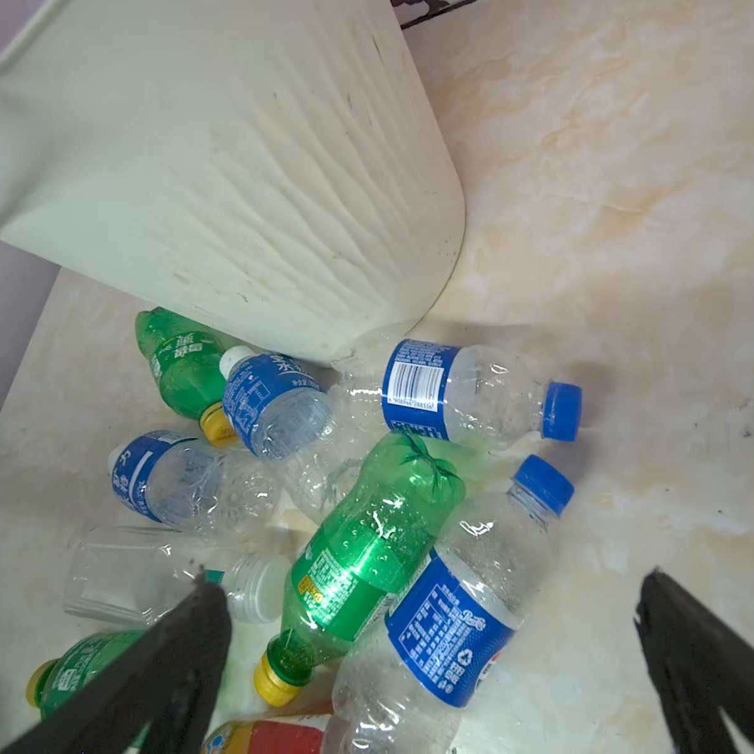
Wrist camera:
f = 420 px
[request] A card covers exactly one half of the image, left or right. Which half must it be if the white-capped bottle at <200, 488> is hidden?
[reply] left
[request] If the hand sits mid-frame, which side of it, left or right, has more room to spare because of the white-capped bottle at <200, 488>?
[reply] right
